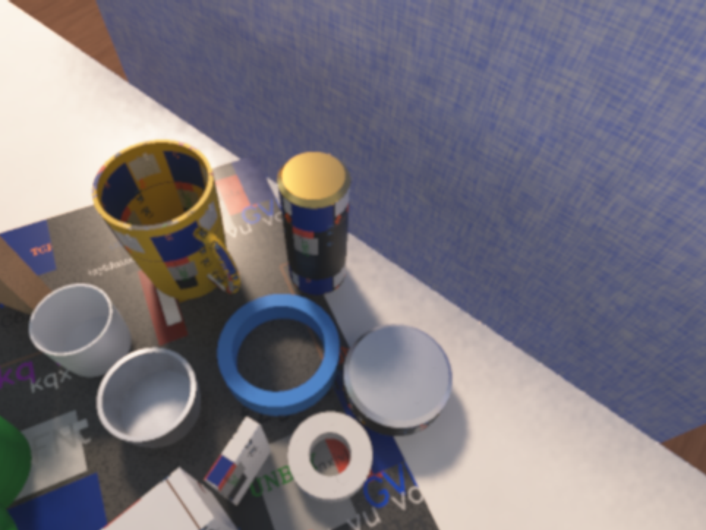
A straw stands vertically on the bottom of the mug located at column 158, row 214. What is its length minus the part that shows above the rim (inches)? 4 inches
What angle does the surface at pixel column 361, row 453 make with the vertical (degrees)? 90°
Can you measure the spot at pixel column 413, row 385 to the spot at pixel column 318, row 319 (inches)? 4 inches
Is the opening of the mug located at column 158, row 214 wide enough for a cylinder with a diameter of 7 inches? no
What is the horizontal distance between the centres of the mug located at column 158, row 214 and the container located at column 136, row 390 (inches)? 5 inches
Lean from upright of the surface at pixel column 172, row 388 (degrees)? 90°
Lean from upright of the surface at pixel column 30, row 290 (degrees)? 0°
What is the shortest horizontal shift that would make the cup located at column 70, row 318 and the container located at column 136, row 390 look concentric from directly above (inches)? 3 inches
